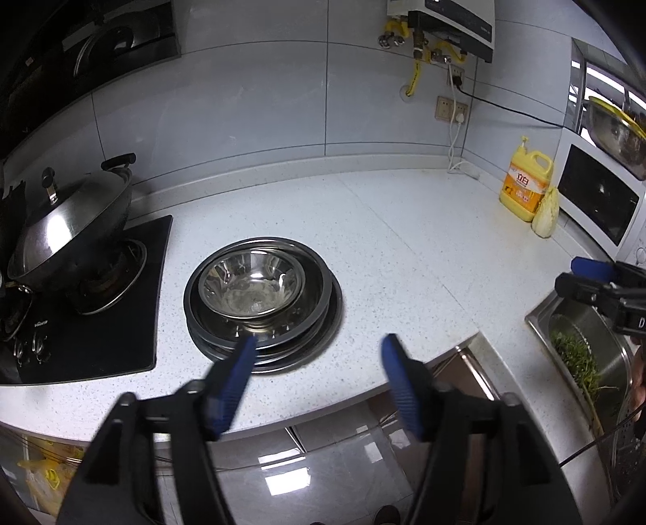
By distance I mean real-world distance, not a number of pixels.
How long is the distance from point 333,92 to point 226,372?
66.6 centimetres

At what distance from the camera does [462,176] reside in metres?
0.759

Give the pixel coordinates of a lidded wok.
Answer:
[69, 230]

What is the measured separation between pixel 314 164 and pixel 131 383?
639 millimetres

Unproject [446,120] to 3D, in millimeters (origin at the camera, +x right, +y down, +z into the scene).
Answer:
(441, -530, 668)

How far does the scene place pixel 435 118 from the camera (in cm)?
65.3

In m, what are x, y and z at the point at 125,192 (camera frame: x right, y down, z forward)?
(-0.312, -0.127, 0.293)

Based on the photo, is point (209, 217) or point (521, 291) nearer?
point (521, 291)

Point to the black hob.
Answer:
(101,335)

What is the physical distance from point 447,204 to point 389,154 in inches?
10.23

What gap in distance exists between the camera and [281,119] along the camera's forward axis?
0.530 meters

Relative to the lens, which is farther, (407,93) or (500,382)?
(407,93)

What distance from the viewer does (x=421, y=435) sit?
0.061m

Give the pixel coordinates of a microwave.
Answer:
(598,206)

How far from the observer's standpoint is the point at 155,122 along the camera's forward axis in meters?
0.407

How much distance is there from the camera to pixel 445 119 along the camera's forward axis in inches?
26.05

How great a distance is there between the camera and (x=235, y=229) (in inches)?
18.34

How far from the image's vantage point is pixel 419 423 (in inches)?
2.49

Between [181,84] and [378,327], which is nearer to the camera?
[378,327]

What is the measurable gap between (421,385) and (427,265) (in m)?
0.358

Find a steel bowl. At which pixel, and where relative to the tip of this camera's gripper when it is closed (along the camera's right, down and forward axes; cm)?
(250, 283), offset (-9.5, -2.0, 20.3)
